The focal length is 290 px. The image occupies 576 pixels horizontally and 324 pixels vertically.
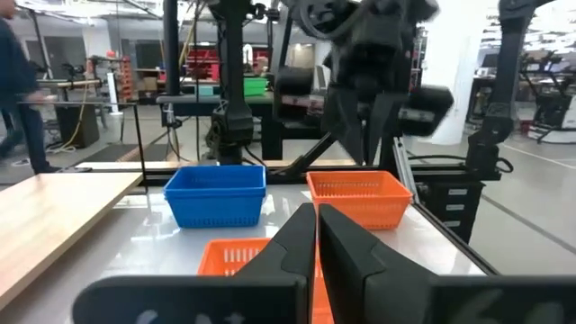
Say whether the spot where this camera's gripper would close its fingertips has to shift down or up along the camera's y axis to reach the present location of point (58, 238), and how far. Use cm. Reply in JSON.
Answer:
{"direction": "down", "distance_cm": 7.0}

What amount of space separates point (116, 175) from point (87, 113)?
340.2 centimetres

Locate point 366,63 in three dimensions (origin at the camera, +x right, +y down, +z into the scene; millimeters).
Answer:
(75, -100, 287)

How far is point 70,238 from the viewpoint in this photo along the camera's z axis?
0.355 meters

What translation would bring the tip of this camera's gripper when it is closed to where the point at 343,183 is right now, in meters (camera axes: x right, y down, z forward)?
(0.087, 0.014, 0.427)

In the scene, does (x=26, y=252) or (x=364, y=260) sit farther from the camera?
(x=26, y=252)

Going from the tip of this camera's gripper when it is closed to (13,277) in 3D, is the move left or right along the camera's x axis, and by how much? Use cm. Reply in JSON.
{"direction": "left", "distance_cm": 28.2}

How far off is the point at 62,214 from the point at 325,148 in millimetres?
462

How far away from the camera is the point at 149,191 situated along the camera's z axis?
0.576 meters

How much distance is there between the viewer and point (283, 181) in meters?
0.637

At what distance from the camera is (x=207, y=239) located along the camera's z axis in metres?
0.429

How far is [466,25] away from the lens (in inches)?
129.14

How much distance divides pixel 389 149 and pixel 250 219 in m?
0.353

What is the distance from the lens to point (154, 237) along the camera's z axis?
429 millimetres

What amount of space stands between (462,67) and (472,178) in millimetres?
3376

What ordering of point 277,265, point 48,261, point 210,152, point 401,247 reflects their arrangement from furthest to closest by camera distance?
point 210,152 → point 401,247 → point 48,261 → point 277,265

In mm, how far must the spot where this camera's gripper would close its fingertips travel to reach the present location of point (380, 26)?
228

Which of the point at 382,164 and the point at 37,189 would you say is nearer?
the point at 37,189

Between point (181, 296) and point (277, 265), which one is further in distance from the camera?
point (277, 265)

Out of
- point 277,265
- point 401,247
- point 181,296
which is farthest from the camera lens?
point 401,247

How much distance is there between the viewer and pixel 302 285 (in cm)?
3.5

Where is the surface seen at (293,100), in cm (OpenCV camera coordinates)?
(0.3, -6.9, 31.3)

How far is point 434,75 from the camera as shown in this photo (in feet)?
11.285

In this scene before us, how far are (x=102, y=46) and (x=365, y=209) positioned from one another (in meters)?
3.918

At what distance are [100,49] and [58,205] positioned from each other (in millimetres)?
3684

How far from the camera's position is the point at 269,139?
1010mm

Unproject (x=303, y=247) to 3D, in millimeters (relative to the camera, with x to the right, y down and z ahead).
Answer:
(3, 20, 70)
